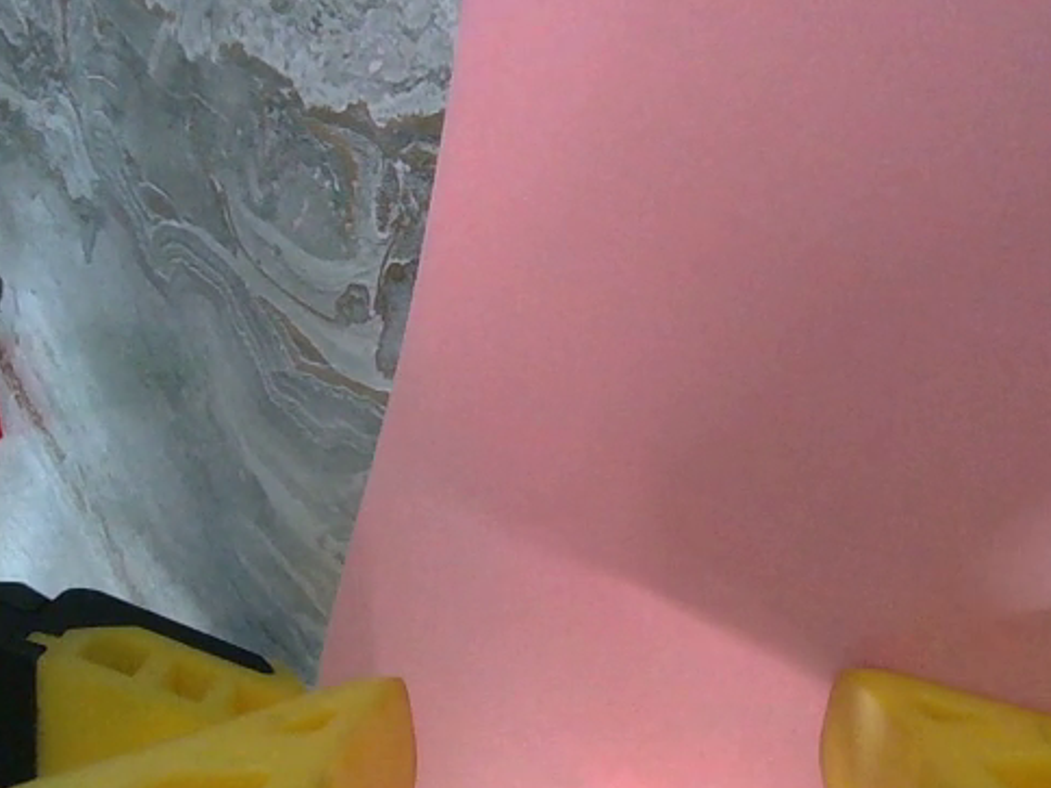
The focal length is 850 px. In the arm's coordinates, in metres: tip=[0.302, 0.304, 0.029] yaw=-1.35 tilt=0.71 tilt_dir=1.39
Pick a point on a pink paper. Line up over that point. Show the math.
Pink paper: pixel (863, 313)
Spot straight below the gripper: (699, 664)
Error right in the image ≈ 0.019 m
Error up in the image ≈ 0.044 m
Image right, in the arm's axes = (cos(yaw), sin(yaw)) = (cos(-1.35), sin(-1.35)) = (0.219, -0.976)
Image up, in the arm's axes = (-sin(yaw), cos(yaw)) = (0.976, 0.219)
Move = error right × image right + error up × image up = 0.019 × (0.219, -0.976) + 0.044 × (0.976, 0.219) = (0.047, -0.009) m
Goal = tip + move = (0.302, 0.304) + (0.047, -0.009) = (0.349, 0.295) m
Distance to move = √(0.047² + (-0.009)²) = 0.048 m
Lined up already (within 0.02 m)? 0.048 ≥ 0.02, so no
